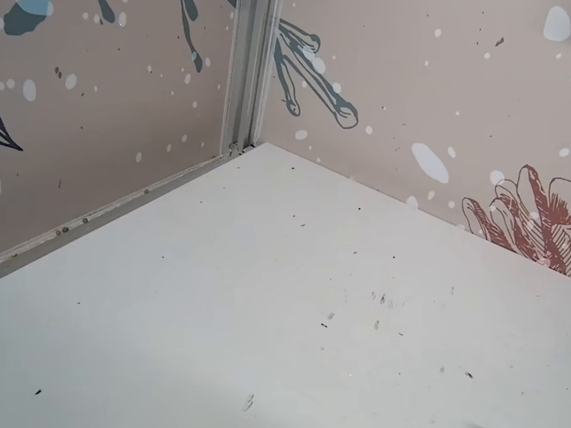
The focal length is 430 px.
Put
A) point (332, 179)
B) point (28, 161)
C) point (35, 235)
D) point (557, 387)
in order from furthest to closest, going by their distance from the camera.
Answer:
point (332, 179) → point (35, 235) → point (28, 161) → point (557, 387)

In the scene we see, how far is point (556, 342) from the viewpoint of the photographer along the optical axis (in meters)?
0.380

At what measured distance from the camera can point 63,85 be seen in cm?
41.9

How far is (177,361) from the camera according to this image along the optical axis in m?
0.286

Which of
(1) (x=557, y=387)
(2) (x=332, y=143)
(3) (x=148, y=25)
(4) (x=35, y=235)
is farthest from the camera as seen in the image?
(2) (x=332, y=143)

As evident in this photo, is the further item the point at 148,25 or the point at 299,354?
the point at 148,25

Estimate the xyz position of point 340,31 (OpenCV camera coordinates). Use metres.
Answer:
(0.076, -0.216, 0.589)

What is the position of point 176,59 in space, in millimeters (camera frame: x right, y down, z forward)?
(-114, -155, 532)

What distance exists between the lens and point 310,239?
445 mm

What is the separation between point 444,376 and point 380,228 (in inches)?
8.25

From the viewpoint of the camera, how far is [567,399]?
319 millimetres

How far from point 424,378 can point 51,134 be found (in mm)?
369

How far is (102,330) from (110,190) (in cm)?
23.8

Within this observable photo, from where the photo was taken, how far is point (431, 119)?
0.570 m

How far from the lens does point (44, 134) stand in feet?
1.370

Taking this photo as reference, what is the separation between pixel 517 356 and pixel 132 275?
329 mm

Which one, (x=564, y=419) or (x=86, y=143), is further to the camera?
(x=86, y=143)

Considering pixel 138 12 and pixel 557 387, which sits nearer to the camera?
pixel 557 387

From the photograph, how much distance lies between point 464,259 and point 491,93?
202 millimetres

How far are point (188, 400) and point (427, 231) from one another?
13.94 inches

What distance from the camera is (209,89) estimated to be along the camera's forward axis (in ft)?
1.987

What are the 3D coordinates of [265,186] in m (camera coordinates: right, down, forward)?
(-0.019, -0.027, 0.521)

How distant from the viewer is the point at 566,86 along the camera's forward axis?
0.493m
